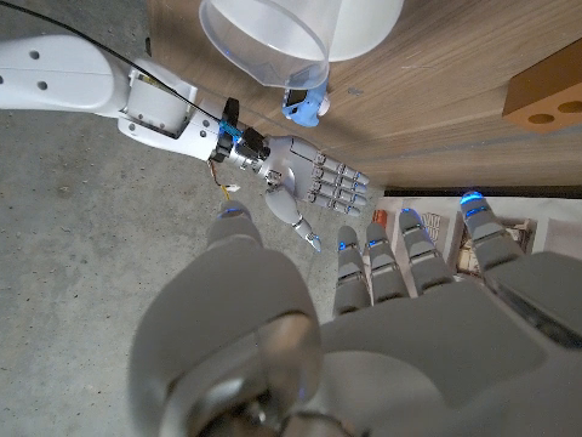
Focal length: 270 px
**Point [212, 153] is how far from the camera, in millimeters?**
425 mm

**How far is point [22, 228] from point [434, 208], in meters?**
0.971 m

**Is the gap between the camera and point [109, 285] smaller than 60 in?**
yes

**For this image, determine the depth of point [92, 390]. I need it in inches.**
28.7 in

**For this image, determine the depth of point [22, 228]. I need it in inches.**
25.6 in

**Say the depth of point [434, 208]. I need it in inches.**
27.1 in

